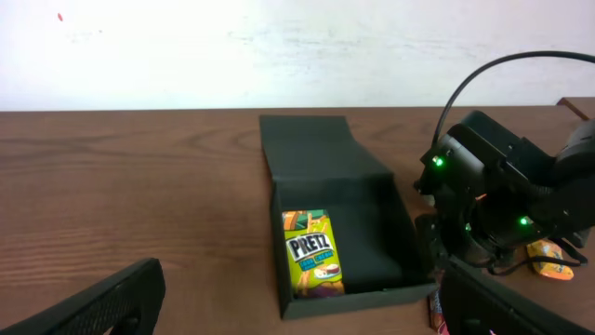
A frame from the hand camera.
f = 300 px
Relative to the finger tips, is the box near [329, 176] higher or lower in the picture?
higher
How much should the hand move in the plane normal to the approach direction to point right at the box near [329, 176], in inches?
right 2 inches; down 6 inches
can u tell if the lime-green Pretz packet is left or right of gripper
right
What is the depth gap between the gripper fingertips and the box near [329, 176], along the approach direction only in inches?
14 inches
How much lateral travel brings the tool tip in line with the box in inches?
right 2 inches
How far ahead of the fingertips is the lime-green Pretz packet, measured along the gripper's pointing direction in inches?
11 inches
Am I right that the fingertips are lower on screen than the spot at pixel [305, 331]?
no
